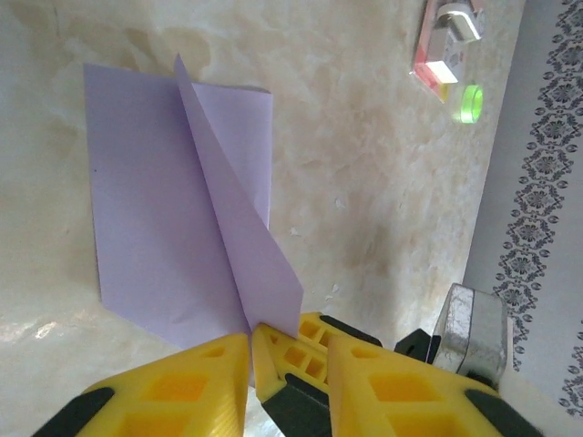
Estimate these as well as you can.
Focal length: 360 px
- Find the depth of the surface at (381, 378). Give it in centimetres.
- 7.1 cm
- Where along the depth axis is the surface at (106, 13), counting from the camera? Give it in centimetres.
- 13.1 cm
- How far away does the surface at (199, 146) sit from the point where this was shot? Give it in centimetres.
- 16.4 cm
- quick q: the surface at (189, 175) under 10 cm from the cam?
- No
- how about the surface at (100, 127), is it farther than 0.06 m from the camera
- Yes
